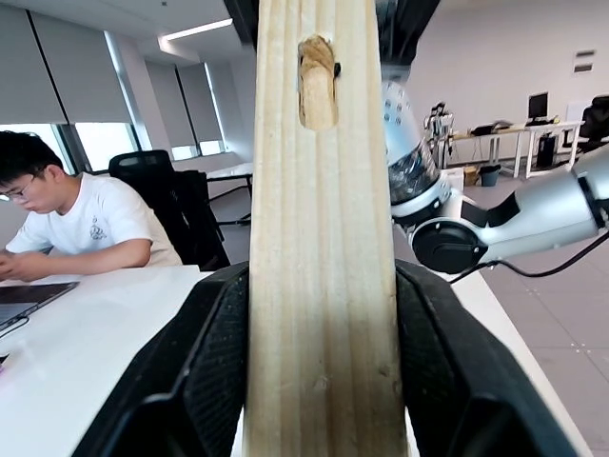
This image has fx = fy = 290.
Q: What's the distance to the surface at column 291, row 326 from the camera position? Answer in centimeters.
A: 7.5 centimeters
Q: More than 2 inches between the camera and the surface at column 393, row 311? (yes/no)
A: yes
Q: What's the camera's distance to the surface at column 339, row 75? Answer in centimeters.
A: 9.2 centimeters
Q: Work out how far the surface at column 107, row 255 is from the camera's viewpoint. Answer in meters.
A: 0.929 meters
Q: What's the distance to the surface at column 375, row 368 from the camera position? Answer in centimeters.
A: 7.1 centimeters
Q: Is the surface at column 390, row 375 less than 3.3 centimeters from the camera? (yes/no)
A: no
